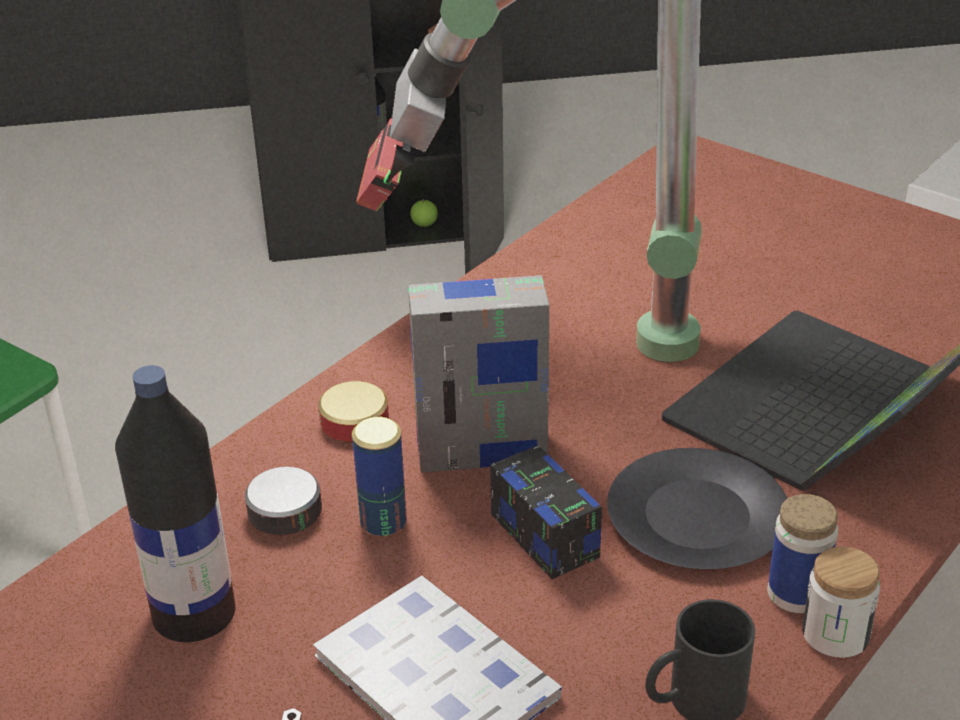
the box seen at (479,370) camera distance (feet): 5.3
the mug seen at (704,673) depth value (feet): 4.4
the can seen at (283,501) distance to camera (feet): 5.3
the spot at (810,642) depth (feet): 4.8
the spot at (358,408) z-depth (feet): 5.7
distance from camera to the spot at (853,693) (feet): 8.1
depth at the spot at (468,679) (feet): 4.7
